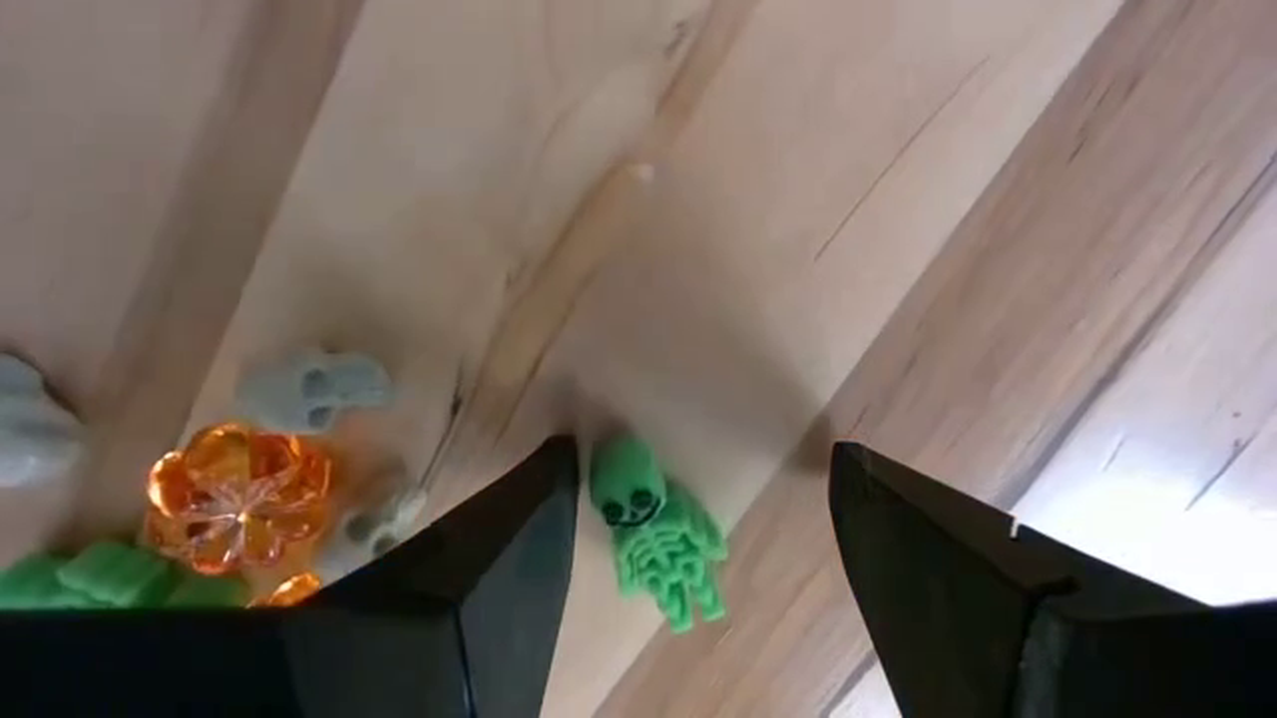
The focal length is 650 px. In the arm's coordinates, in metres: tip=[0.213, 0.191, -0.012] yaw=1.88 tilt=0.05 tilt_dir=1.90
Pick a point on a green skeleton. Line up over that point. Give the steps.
Green skeleton: at (667, 537)
Where the gripper would land: (713, 467)
Error right in the picture ≈ -0.008 m
Error up in the picture ≈ -0.007 m
Picture right, in the arm's axes = (cos(yaw), sin(yaw)) = (cos(1.88), sin(1.88)) = (-0.304, 0.953)
Picture up, in the arm's axes = (-sin(yaw), cos(yaw)) = (-0.953, -0.304)
Move = error right × picture right + error up × picture up = -0.008 × (-0.304, 0.953) + (-0.007) × (-0.953, -0.304) = (0.009, -0.005) m
New position = tip + move = (0.213, 0.191) + (0.009, -0.005) = (0.222, 0.186) m
Length of the move = √(0.009² + (-0.005)²) = 0.010 m
Lined up before the move (within 0.02 m)? 0.010 < 0.02, so yes
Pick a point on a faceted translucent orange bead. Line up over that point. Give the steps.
Faceted translucent orange bead: at (236, 489)
Where the gripper would land: (713, 467)
Error right in the picture ≈ -0.071 m
Error up in the picture ≈ 0.005 m (measured parallel to the ground, though from here the point appears below the landing spot)
Picture right, in the arm's axes = (cos(yaw), sin(yaw)) = (cos(1.88), sin(1.88)) = (-0.304, 0.953)
Picture up, in the arm's axes = (-sin(yaw), cos(yaw)) = (-0.953, -0.304)
Move = error right × picture right + error up × picture up = -0.071 × (-0.304, 0.953) + 0.005 × (-0.953, -0.304) = (0.017, -0.069) m
New position = tip + move = (0.213, 0.191) + (0.017, -0.069) = (0.230, 0.122) m
Length of the move = √(0.017² + (-0.069)²) = 0.071 m
Lined up before the move (within 0.02 m)? 0.071 ≥ 0.02, so no
